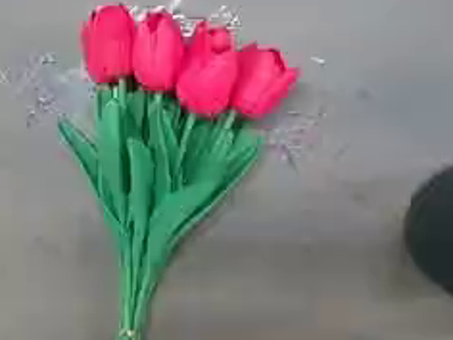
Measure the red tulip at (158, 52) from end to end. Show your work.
True size ≈ 5.5 cm
Opposite edges: (158, 12), (158, 91)
Size in the image = 91 − 12 = 79 px
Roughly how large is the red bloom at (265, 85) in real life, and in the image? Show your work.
True size ≈ 4.5 cm
Opposite edges: (260, 115), (272, 49)
Size in the image = √((272 − 260)² + (115 − 49)²) = 67 px
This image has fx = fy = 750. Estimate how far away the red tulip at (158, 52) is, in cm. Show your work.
Distance from the camera = focal length × true size / size in the image = 750 × 5.5 / 79 = 52.2 cm
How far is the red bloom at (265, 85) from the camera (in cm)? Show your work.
Distance from the camera = focal length × true size / size in the image = 750 × 4.5 / 67 = 50.4 cm
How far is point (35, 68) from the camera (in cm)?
54.0
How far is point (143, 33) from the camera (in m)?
0.509
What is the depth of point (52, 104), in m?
0.543
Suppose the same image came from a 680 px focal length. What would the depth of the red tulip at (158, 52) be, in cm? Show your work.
Distance from the camera = focal length × true size / size in the image = 680 × 5.5 / 79 = 47.3 cm
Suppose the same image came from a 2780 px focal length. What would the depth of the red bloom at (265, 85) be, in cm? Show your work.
Distance from the camera = focal length × true size / size in the image = 2780 × 4.5 / 67 = 186.7 cm
